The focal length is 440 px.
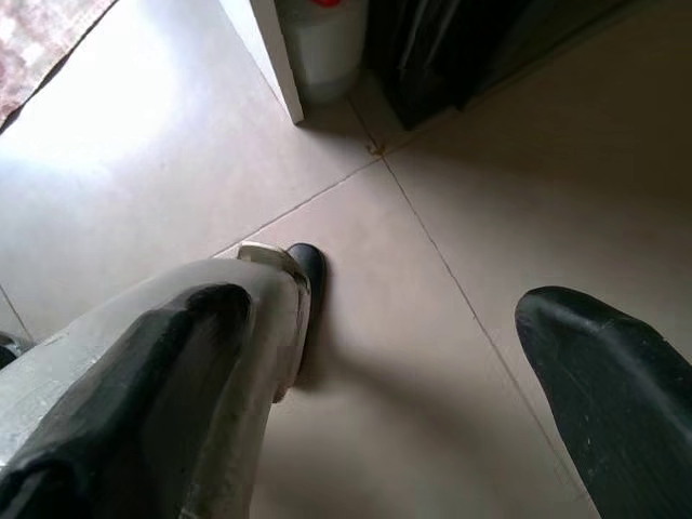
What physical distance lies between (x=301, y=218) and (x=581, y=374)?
0.577 metres

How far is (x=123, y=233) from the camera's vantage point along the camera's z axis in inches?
25.56

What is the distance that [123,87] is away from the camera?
646mm

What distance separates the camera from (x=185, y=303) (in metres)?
0.082

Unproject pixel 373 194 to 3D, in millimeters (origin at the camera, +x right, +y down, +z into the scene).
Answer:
(40, -88, 639)

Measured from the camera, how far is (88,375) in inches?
2.56

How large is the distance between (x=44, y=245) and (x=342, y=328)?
1.518ft

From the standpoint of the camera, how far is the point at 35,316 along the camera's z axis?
25.83 inches

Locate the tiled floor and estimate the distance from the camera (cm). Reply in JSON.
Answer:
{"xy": [433, 270], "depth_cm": 63.7}

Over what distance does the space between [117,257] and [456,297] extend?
1.659 ft

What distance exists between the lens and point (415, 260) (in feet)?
2.092

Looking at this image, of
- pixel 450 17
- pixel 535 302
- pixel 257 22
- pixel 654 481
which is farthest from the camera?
pixel 450 17

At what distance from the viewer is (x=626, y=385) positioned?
0.066 m

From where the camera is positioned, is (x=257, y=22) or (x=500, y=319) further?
(x=500, y=319)

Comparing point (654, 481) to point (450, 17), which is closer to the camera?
point (654, 481)

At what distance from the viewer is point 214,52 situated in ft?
2.098

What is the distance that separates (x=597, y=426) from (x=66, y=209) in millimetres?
746

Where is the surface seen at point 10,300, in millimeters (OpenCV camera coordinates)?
(-506, 69, 657)
